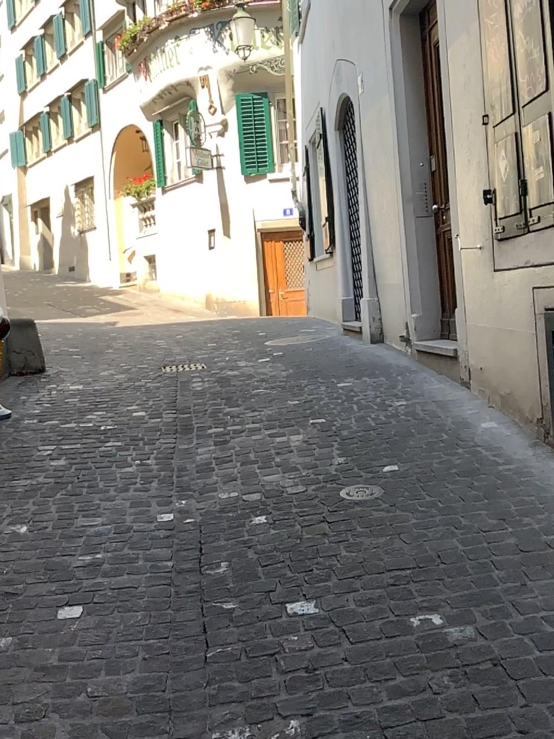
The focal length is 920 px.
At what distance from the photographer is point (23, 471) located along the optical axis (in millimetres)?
4620

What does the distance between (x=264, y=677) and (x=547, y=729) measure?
77 centimetres

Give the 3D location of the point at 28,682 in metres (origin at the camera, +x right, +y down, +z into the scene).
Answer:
(-0.70, 0.88, 2.66)

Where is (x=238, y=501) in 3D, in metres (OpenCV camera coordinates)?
(-0.17, 0.57, 4.02)

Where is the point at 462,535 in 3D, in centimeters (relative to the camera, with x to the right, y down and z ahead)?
(68, 61, 341)

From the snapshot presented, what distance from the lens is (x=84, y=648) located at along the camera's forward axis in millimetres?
2840

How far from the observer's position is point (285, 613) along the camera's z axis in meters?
2.95

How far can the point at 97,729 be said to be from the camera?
7.92 ft

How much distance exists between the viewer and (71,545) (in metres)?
3.67

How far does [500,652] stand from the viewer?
259 centimetres

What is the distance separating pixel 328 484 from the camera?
415 centimetres

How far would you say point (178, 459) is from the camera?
4.71 metres

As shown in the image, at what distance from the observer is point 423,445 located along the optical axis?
4.60 m
